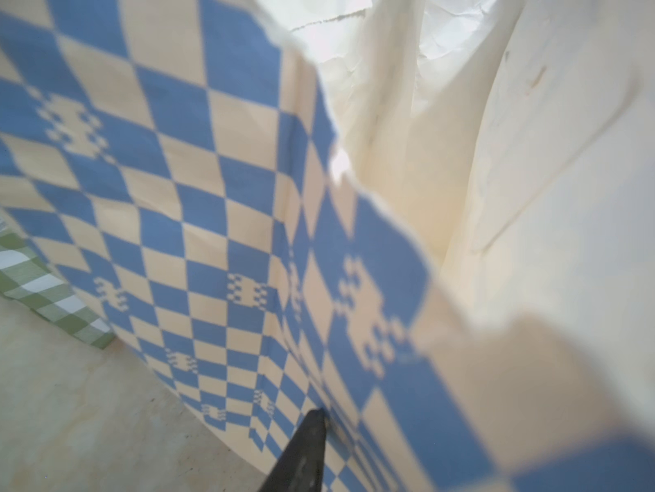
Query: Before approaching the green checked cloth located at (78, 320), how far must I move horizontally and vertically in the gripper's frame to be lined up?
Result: 28.3 cm to the left; 8.2 cm down
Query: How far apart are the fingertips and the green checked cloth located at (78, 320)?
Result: 33.3 cm
